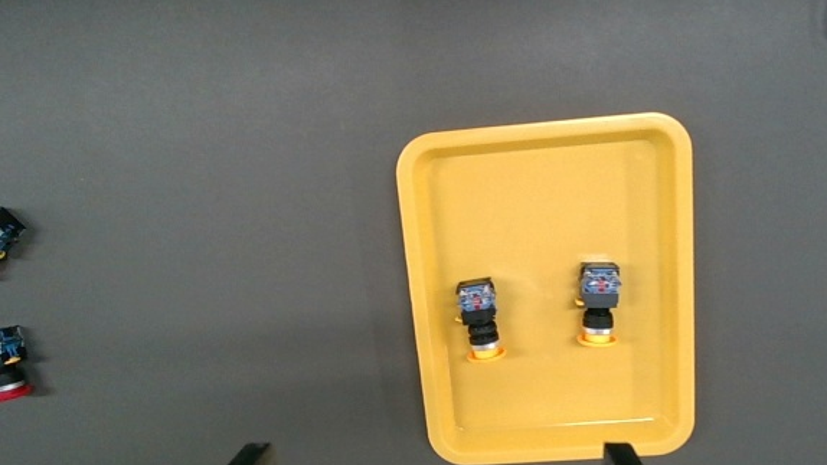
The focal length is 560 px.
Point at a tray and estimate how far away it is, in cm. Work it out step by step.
Location: (507, 203)
Edges: (541, 123), (562, 457)
Size in the image = √((562 − 541)² + (457 − 123)²) = 335 px
True size ≈ 33.0 cm
Distance = focal length × true size / size in the image = 560 × 33.0 / 335 = 55.2 cm
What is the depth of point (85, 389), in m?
0.611
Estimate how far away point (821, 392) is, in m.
0.558
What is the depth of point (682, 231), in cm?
51.0
